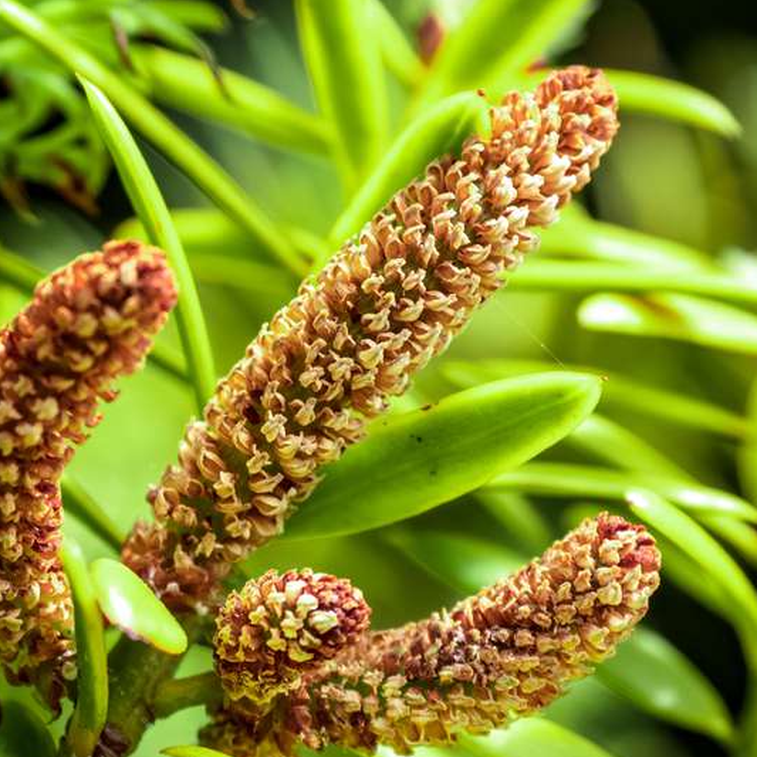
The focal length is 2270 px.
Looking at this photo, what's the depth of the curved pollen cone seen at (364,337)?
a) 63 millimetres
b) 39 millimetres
a

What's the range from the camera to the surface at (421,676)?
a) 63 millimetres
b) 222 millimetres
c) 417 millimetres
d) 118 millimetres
a

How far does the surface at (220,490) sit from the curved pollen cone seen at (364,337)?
6 millimetres.

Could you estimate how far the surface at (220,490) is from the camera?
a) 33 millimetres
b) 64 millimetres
b

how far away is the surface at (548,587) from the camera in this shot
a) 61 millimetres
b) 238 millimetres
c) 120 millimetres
a

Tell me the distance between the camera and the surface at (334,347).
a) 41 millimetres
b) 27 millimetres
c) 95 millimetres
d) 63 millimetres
d

